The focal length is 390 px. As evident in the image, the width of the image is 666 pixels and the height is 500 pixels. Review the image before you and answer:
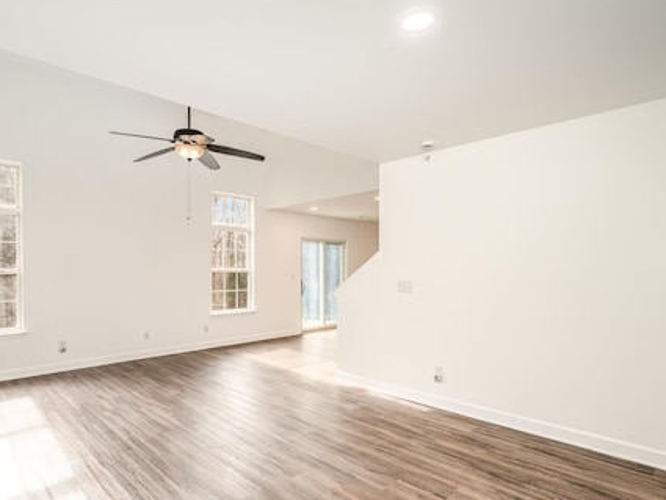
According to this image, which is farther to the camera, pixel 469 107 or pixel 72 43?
pixel 469 107

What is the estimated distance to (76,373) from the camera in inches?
188

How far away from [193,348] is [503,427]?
4.77 m

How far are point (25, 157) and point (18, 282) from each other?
1584 mm

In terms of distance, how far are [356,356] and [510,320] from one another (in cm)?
183

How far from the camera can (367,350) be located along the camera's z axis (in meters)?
4.64

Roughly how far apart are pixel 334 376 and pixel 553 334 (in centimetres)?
258

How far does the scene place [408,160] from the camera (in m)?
4.33

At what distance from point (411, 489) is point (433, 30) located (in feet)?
8.65

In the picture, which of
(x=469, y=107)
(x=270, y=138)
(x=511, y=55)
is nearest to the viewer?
(x=511, y=55)

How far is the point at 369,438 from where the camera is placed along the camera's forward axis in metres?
3.20

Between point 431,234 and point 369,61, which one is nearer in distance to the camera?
point 369,61

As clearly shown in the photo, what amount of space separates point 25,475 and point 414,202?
3997mm

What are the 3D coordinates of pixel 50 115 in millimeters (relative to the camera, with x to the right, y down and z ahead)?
(-3693, -1744, 4906)

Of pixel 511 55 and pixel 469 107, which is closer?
pixel 511 55

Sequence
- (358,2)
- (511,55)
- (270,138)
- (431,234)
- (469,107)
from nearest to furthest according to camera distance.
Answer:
(358,2), (511,55), (469,107), (431,234), (270,138)

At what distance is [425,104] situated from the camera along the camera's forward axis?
2976 mm

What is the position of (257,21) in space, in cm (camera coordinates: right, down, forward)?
(-38, -110, 195)

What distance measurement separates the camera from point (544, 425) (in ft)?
11.1

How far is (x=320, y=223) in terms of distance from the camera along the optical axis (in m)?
8.77

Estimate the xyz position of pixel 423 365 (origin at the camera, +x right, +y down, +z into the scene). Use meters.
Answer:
(0.92, 1.23, 4.15)

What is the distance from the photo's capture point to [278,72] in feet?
8.08

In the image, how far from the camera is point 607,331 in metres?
3.17
